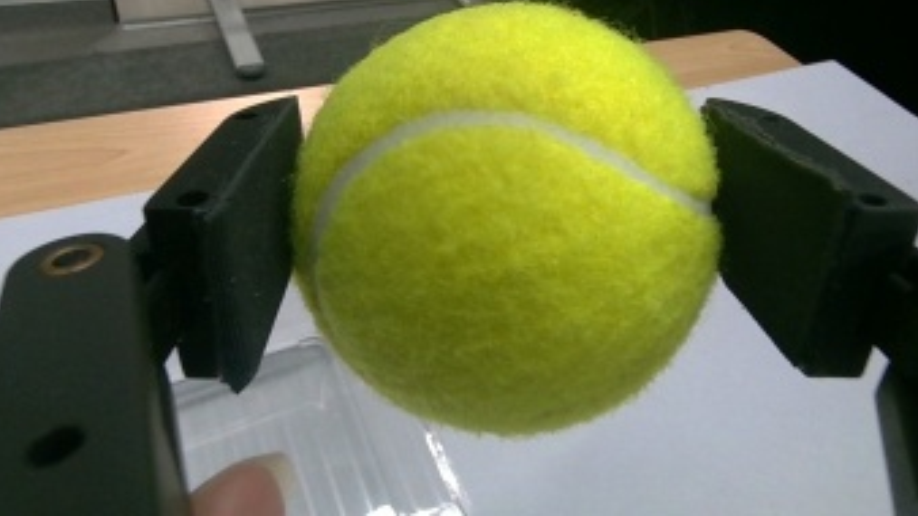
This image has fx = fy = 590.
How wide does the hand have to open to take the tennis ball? Roughly 6.7 cm.
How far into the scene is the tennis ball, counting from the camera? Roughly 8.0 cm.
